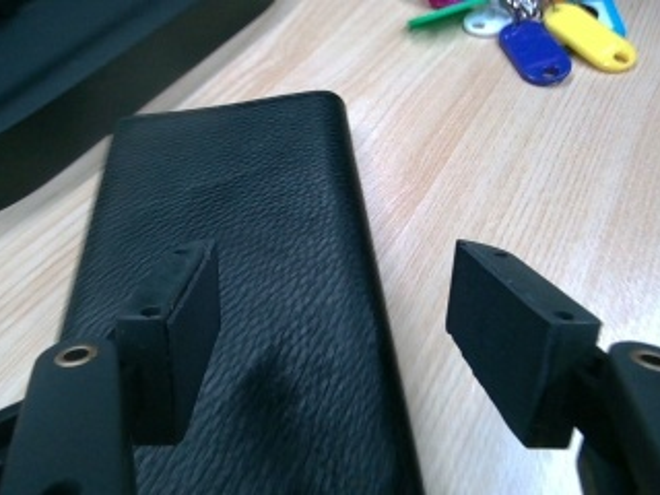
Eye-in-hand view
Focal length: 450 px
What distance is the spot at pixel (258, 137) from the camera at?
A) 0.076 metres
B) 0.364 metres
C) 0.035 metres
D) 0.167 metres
D) 0.167 metres
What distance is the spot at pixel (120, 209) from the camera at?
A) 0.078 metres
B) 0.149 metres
B) 0.149 metres
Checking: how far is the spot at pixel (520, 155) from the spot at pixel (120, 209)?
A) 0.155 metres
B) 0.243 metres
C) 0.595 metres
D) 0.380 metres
A) 0.155 metres
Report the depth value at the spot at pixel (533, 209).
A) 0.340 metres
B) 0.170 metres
B) 0.170 metres
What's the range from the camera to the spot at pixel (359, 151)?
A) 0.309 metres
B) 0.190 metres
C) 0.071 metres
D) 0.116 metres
B) 0.190 metres
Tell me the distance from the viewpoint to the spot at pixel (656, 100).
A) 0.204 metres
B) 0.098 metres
A) 0.204 metres
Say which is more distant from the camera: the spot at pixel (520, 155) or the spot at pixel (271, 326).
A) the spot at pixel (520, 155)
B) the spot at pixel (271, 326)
A) the spot at pixel (520, 155)
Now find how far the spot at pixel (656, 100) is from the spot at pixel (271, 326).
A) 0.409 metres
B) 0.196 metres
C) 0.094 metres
B) 0.196 metres
